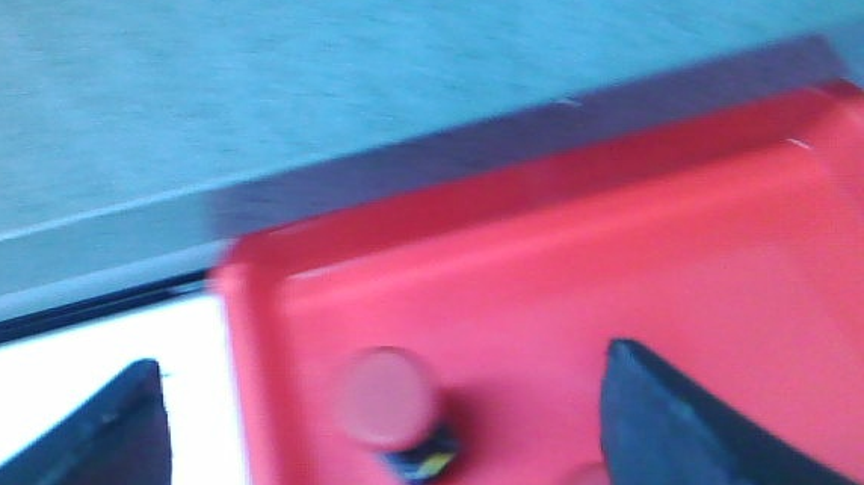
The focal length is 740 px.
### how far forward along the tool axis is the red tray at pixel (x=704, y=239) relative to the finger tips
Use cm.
23.1 centimeters.

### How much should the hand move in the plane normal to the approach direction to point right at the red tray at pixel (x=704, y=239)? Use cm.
Right 15.2 centimeters, down 7.0 centimeters.

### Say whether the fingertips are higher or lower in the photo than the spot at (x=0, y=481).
Higher.

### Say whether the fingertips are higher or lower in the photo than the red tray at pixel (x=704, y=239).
Lower.

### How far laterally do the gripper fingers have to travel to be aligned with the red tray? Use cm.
Right 15.2 centimeters.

